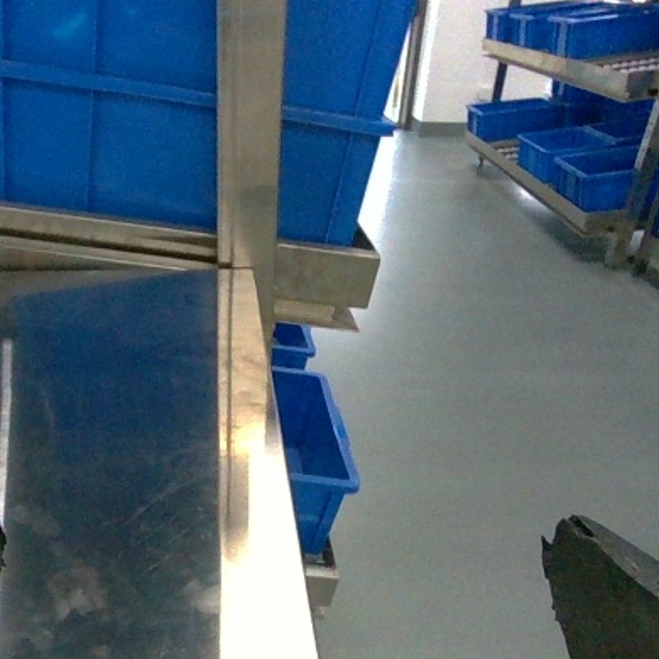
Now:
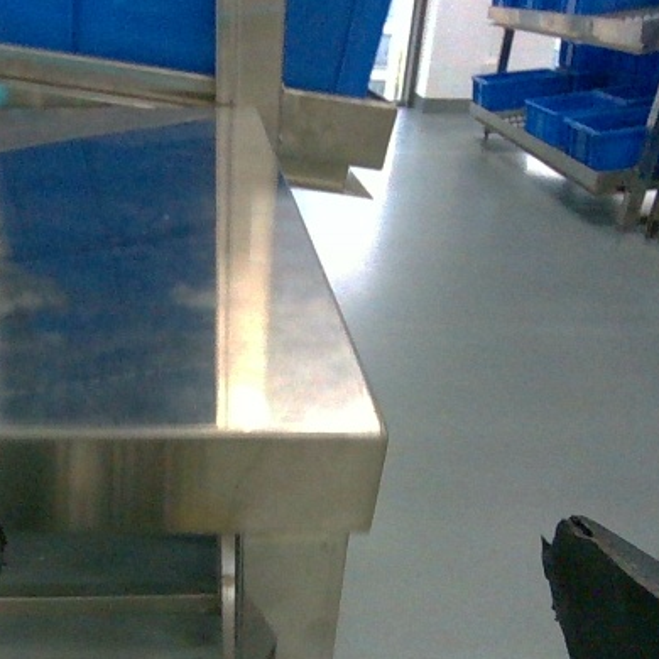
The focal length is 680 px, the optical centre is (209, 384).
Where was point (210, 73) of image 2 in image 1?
[212, 231]
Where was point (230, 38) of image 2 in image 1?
[230, 213]
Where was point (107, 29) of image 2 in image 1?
[119, 188]
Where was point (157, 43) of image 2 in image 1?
[164, 199]
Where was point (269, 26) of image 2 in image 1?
[264, 204]
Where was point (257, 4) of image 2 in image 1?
[254, 187]
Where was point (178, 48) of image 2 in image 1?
[183, 203]
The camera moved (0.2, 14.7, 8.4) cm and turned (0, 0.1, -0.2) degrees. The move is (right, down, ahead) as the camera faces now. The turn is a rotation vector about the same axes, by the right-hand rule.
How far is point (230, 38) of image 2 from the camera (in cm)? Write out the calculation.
In image 1: (230, 213)
Lens distortion: small
Without the rotation = (230, 213) rotated by (0, -0.1, 0.2) degrees = (229, 213)
Shift in y = 213 - 38 = 175 px
Pixels from centre = 213 - 384 = -171 px
Depth = (focal length · move down - pixels from centre · move ahead) / shift = (680 · 14.7 - (-171) · 8.4) / 175 = (9996 - (-1436.4)) / 175 = 11432.4 / 175 = 65.3 cm
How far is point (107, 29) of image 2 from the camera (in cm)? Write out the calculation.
In image 1: (119, 188)
Lens distortion: small
Without the rotation = (119, 188) rotated by (0, -0.1, 0.2) degrees = (118, 188)
Shift in y = 188 - 29 = 159 px
Pixels from centre = 188 - 384 = -196 px
Depth = (focal length · move down - pixels from centre · move ahead) / shift = (680 · 14.7 - (-196) · 8.4) / 159 = (9996 - (-1646.4)) / 159 = 11642.4 / 159 = 73.2 cm
